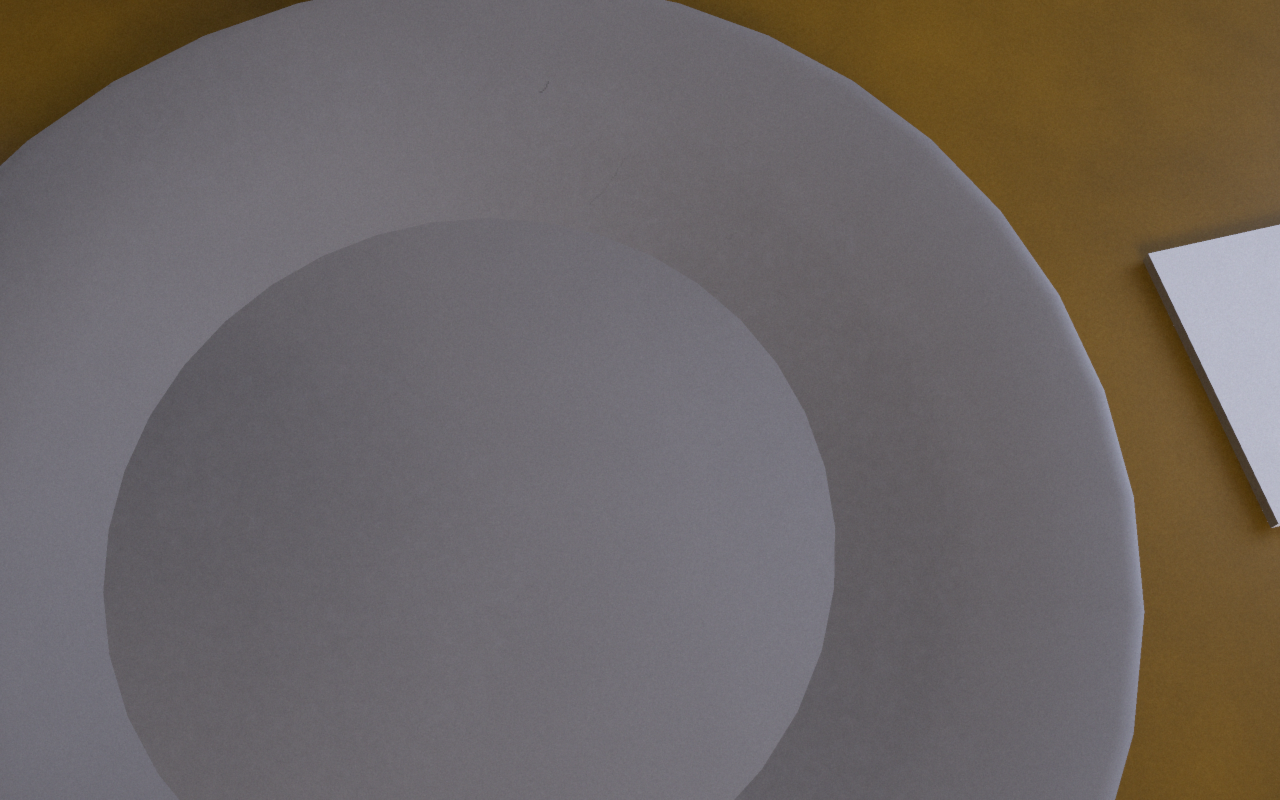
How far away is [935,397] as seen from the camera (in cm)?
24.1

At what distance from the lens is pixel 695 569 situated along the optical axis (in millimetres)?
234

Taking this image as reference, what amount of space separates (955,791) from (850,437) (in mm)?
72

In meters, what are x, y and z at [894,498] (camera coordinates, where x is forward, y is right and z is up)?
(0.237, 0.051, -0.020)

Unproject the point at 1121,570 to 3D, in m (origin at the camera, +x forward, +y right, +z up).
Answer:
(0.217, 0.089, -0.031)

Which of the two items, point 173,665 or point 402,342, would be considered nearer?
point 173,665

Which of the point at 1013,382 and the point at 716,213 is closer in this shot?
the point at 1013,382

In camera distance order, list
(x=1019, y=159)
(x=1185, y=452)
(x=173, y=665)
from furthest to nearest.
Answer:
1. (x=1019, y=159)
2. (x=1185, y=452)
3. (x=173, y=665)

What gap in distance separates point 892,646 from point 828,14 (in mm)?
160

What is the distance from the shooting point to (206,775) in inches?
8.58

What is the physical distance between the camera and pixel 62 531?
0.234 m

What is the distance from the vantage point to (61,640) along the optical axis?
0.225 m

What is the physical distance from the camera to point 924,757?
21.3 centimetres

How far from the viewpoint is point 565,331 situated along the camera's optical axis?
25.5cm

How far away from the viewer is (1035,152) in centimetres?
28.0

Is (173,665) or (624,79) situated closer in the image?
(173,665)

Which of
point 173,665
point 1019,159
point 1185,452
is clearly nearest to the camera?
point 173,665

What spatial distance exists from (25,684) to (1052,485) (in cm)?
19.8

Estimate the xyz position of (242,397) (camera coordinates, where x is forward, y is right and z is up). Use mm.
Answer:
(248, -84, 1)

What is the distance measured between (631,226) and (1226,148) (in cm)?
14.4

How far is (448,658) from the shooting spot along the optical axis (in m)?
0.227

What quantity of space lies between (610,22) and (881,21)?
0.073 m
